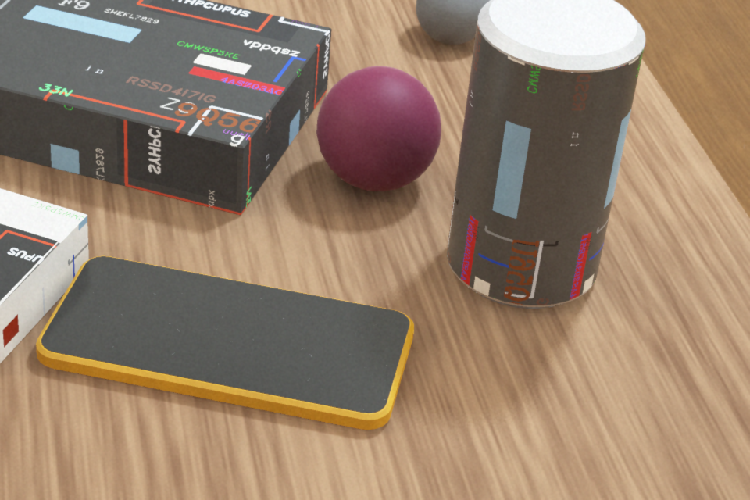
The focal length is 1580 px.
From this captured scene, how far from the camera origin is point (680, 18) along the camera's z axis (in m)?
2.38

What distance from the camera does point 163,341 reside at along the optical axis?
61.8cm

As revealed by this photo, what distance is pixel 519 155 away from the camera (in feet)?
2.04

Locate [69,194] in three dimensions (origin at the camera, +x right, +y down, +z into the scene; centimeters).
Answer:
(-13.6, -2.5, 70.7)

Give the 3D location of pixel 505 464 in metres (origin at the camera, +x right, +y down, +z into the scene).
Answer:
(0.049, 0.080, 0.590)

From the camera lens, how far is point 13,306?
0.61 metres

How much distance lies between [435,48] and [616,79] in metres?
0.25

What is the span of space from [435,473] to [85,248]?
180mm

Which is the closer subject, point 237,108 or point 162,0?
point 237,108

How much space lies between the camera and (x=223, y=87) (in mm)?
721

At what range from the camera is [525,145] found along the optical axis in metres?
0.62

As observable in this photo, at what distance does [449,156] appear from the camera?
75.7 cm

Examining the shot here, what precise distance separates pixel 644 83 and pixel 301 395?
320mm

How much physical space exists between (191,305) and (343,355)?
67mm

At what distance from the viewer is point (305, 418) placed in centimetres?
59.9

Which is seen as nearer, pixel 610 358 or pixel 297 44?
pixel 610 358

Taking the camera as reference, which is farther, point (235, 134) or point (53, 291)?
point (235, 134)
